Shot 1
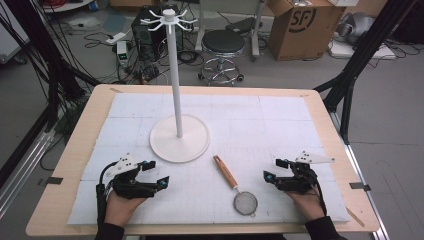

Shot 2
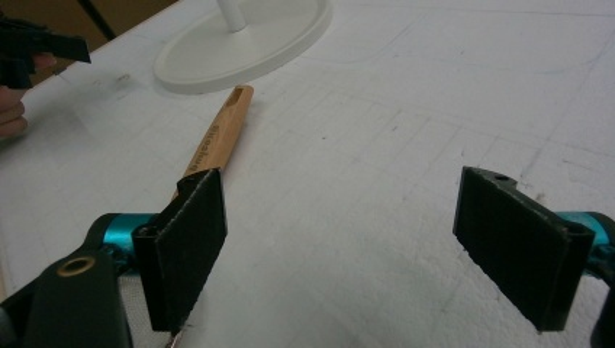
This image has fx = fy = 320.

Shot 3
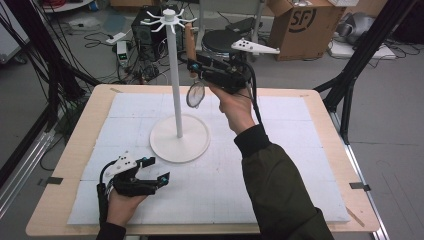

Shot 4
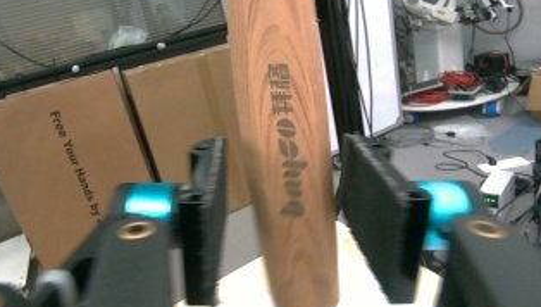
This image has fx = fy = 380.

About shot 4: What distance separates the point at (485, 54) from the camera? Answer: About 114.9 inches from the camera.
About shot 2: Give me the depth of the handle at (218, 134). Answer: The handle at (218, 134) sits about 8.2 inches away.
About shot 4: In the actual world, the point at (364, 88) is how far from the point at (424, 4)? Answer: Around 27.9 inches.
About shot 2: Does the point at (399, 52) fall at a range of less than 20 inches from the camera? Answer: Yes.
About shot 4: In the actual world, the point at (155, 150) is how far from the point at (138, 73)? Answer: Looks like 16.2 inches.
